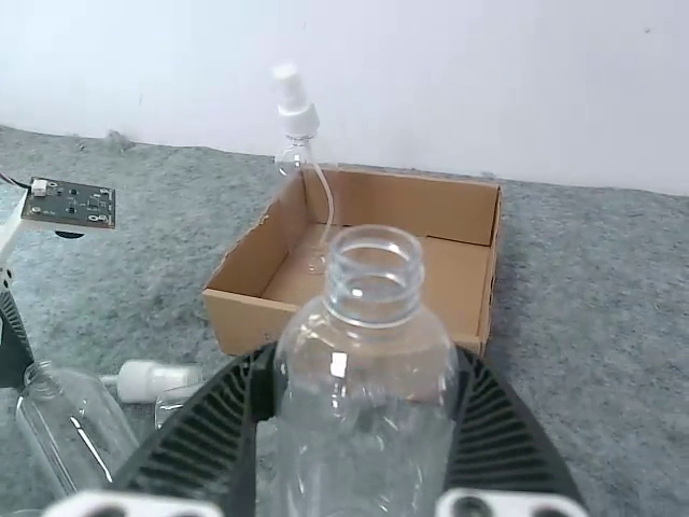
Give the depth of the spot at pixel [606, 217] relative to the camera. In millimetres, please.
Looks like 411 millimetres.
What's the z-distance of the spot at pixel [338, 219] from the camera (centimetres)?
Around 39.5 centimetres.
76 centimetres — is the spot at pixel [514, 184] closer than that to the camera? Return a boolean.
True
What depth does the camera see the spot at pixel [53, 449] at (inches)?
The spot at pixel [53, 449] sits about 10.6 inches away.
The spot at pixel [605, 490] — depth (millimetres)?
Around 244 millimetres.
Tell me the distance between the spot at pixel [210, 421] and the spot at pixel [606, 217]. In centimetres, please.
40.2 centimetres or so.
